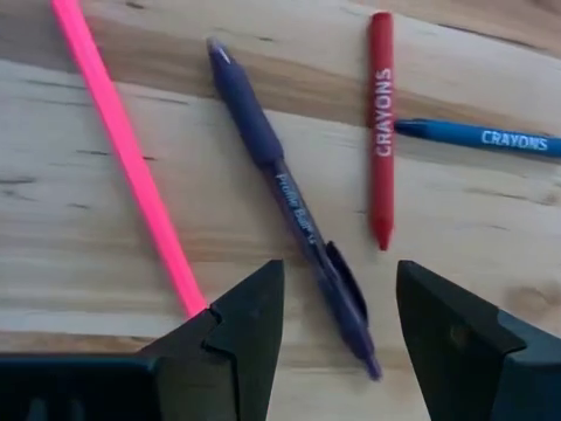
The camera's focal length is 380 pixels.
Prompt: Straight-line distance, gripper fingertips to the purple pen? A rough figure will do. Tell me briefly.
Response: About 44 millimetres.

Prompt: Check whether the blue crayon at pixel (491, 139) lies right of the TCP.
Response: Yes.

Prompt: Quick check: fingertips to the blue crayon at pixel (491, 139), along the approach axis, how far? A rough figure will do. Tell me briefly.
Response: Roughly 59 millimetres.

Prompt: Say whether the arm needs to shift left or right to align with the pink pencil. Tell me briefly.
Response: Left!

Prompt: What's the remaining forward stroke to the red crayon at pixel (381, 129)? A rough figure will do. Tell me briefly.
Response: About 52 millimetres along the axis.

Prompt: In the picture from the camera on the wrist, what's the up/down difference between the red crayon at pixel (381, 129) and the gripper's direction line? A rough figure will do. Tell me briefly.
Response: Jog 36 millimetres up.

Prompt: Sideways move to line up with the red crayon at pixel (381, 129), please. A rough figure will do. Tell me briefly.
Response: It's 16 millimetres right.

